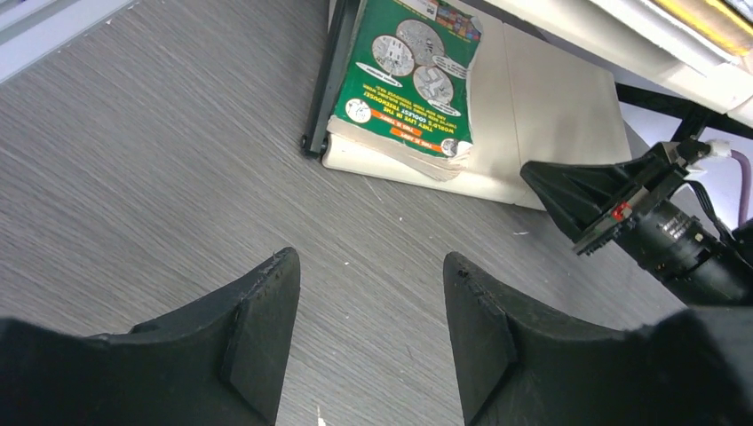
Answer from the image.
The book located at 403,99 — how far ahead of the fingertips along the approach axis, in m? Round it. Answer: ~0.22 meters
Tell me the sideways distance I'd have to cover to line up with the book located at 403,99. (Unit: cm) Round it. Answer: right by 3 centimeters
